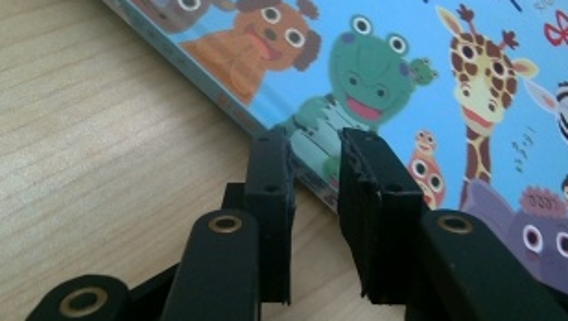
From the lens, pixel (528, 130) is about 15.4 centimetres away.
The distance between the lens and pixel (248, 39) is 10.7 centimetres.
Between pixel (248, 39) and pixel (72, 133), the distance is 5.6 centimetres.
